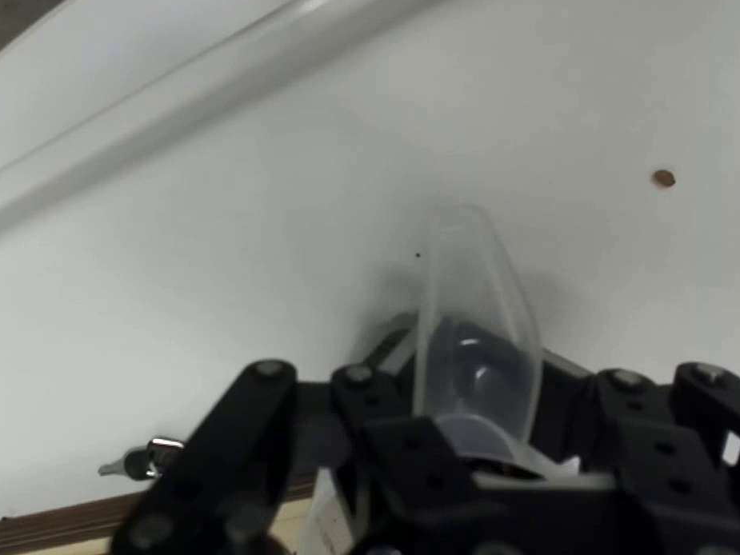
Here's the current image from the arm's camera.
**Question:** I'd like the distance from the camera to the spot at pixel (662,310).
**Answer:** 229 millimetres

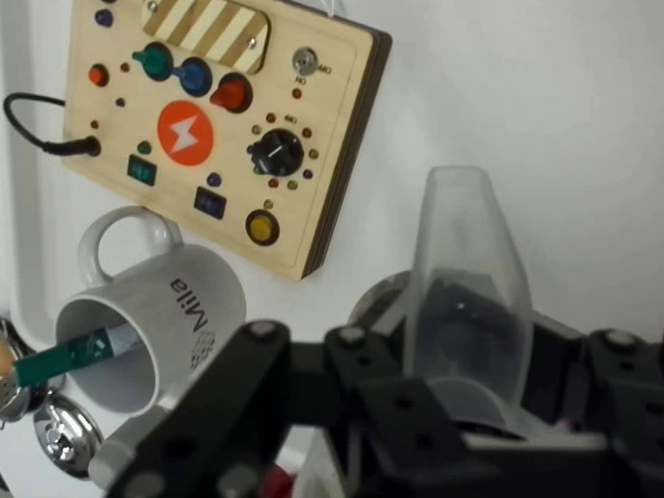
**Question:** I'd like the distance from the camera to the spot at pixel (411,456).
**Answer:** 84 millimetres

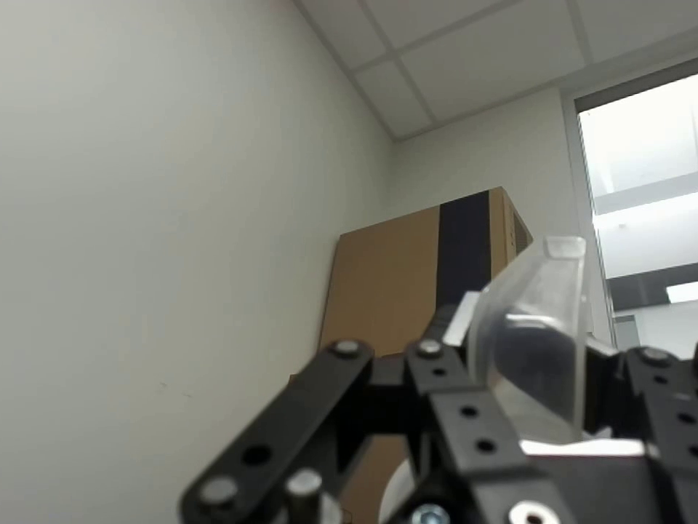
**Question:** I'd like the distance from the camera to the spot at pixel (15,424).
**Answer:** 892 millimetres

